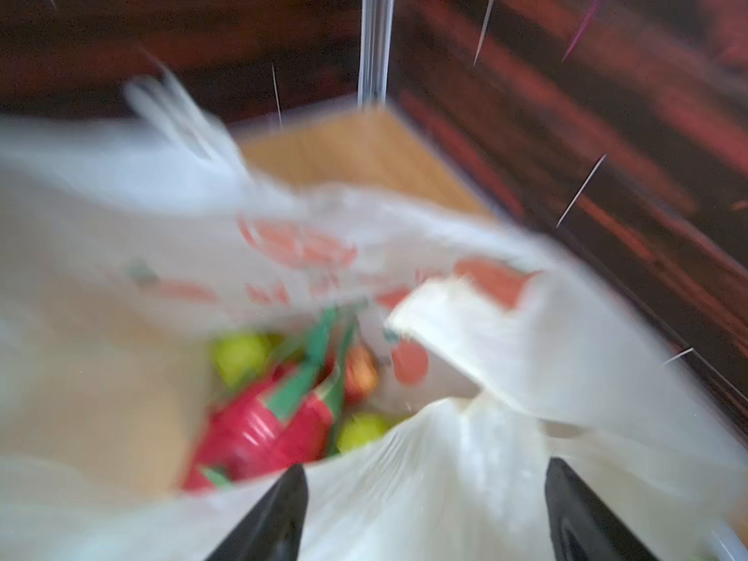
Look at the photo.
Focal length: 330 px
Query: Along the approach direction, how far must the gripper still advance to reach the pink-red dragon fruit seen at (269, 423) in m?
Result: 0.109 metres.
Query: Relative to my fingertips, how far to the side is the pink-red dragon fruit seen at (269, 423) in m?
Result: Left 0.108 metres.
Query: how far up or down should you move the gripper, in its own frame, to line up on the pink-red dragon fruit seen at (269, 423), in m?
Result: Down 0.097 metres.
